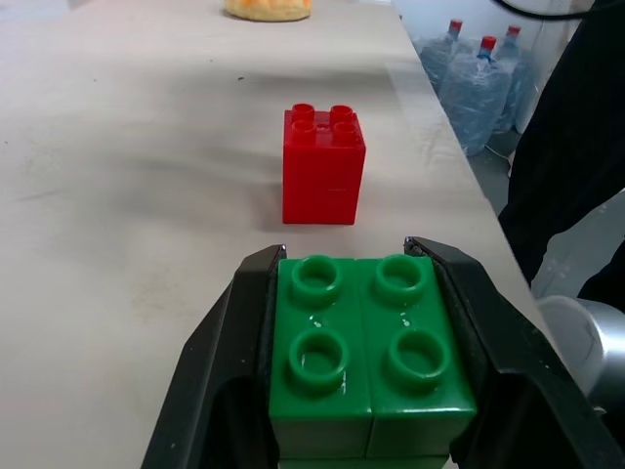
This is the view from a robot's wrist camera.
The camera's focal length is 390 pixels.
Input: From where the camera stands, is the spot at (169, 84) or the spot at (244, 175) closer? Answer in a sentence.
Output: The spot at (244, 175) is nearer the lens.
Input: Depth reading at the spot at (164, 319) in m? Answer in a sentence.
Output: I'd say 0.124 m.
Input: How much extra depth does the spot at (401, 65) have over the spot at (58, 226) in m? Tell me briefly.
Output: Around 0.179 m deeper.
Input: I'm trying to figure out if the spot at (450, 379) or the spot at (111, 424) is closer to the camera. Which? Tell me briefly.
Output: the spot at (450, 379)
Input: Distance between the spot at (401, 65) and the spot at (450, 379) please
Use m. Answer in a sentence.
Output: The distance is about 0.325 m.
